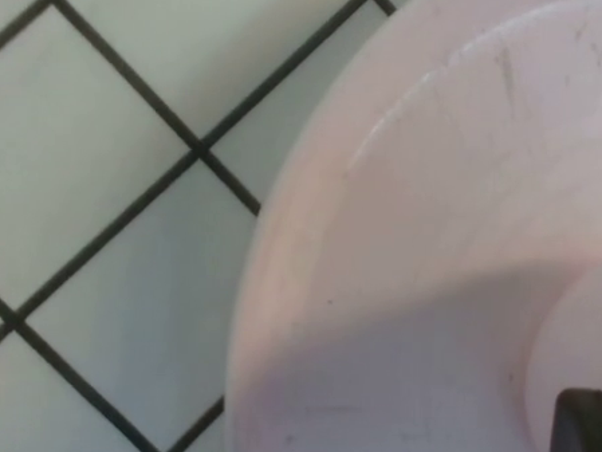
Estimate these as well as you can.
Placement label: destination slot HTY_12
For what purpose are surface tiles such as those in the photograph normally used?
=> They are normally used to cover a surface so that it is durable and easy to clean.
If you measured straight from the spot at (427, 142) to the spot at (31, 244) with a ruler, what would you get?
=> 8.3cm
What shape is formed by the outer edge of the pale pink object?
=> A curved, rounded arc
How far is the plate at pixel (341, 317) from me, looking through this camera?
=> 16.4cm
Find the distance between the spot at (115, 77) and the plate at pixel (341, 317).
=> 6.8cm
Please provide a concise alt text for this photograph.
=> Close-up of a pale pink dish on a white surface with dark grid lines
What distance is there between the spot at (6, 152) and the spot at (301, 247)?
=> 6.3cm
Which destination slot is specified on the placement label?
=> HTY_12
